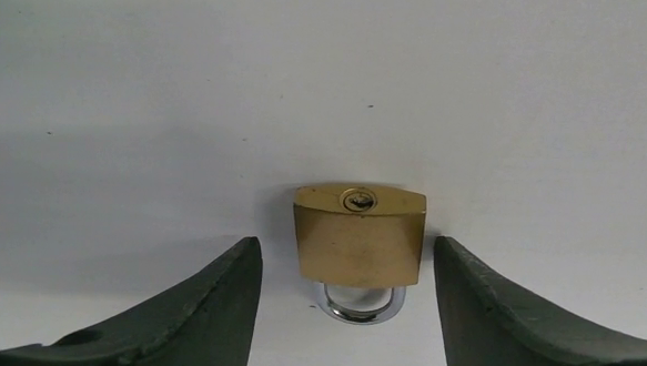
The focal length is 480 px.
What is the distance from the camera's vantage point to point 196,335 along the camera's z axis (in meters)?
0.087

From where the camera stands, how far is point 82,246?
16.7cm

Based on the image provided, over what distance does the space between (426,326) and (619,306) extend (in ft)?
0.219

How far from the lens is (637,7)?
0.328 ft

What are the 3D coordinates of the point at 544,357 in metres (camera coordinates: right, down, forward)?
(0.030, 0.024, 0.062)

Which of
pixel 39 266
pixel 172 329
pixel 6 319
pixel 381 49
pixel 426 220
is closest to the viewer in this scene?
pixel 172 329

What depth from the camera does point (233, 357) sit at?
0.373ft

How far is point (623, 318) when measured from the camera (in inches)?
6.27

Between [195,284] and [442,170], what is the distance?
71 mm

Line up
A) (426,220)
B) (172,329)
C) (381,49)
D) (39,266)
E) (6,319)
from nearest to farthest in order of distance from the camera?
(172,329), (381,49), (426,220), (39,266), (6,319)

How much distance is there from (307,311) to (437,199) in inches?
2.70

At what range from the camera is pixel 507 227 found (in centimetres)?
14.1

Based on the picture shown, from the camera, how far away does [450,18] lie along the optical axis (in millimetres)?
107

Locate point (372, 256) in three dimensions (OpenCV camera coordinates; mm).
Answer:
(14, 21, 134)

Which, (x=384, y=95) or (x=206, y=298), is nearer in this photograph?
(x=206, y=298)

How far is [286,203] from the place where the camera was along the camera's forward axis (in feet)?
0.477

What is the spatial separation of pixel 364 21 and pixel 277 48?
0.072 feet

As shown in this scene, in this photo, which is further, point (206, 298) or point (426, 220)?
point (426, 220)

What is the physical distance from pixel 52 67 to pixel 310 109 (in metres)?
0.067

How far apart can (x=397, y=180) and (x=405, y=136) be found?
1.4 cm

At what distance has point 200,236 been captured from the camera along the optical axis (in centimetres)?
15.8

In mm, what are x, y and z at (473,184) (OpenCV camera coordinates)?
(43, 0, 133)

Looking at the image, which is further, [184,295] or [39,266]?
[39,266]
